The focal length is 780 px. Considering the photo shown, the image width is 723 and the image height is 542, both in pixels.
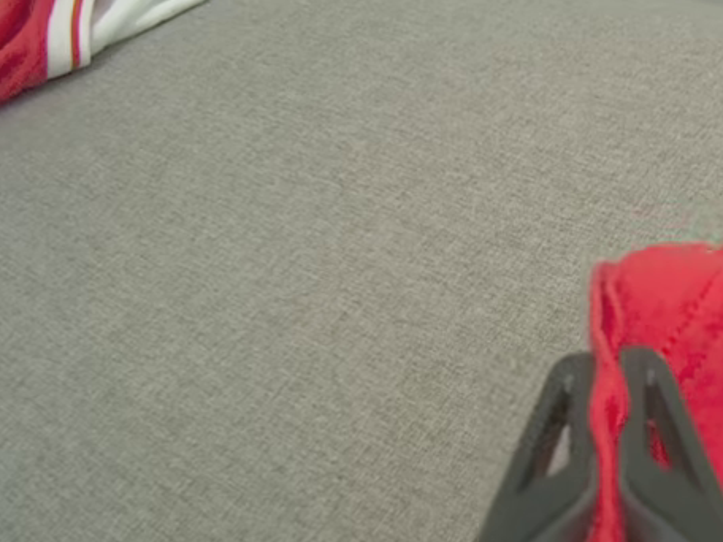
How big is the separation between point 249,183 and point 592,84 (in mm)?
141

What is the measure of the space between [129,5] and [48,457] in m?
0.258

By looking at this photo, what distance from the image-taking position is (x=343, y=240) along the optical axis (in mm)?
291

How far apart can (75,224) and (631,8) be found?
25.6 cm

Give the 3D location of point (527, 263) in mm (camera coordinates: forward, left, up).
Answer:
(254, -53, 2)

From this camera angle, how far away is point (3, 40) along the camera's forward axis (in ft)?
1.424

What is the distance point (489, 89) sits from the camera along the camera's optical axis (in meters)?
0.327

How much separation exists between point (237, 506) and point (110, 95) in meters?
0.245

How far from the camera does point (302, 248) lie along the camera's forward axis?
29.6 cm

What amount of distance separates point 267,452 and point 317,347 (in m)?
0.037

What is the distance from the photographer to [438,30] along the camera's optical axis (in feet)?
1.220

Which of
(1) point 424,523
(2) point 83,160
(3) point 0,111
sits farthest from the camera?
(3) point 0,111

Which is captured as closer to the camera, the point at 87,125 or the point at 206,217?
the point at 206,217

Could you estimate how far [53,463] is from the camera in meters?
0.274

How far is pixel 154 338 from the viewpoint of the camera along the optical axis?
29.2 centimetres

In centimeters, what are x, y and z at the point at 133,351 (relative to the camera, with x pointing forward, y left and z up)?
(29.2, 7.3, -2.8)

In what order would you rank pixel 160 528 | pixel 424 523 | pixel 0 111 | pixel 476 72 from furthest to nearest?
1. pixel 0 111
2. pixel 476 72
3. pixel 160 528
4. pixel 424 523

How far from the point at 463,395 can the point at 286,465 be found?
0.055 meters

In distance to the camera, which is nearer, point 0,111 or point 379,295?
point 379,295

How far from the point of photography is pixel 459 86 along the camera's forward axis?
334 mm

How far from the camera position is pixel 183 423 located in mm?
262

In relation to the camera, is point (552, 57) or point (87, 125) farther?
point (87, 125)

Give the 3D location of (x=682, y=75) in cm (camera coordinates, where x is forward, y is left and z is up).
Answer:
(30.1, -12.8, 8.1)
